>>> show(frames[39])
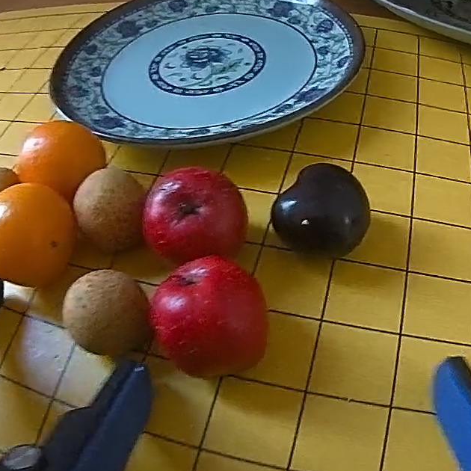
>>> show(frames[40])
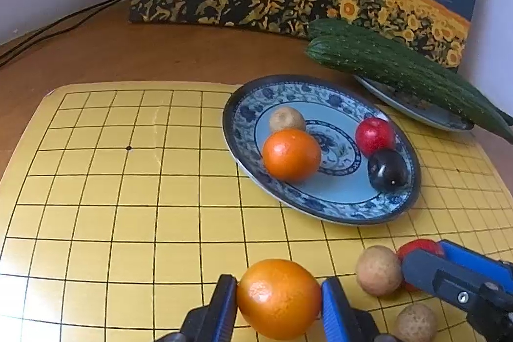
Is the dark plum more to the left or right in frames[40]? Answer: right
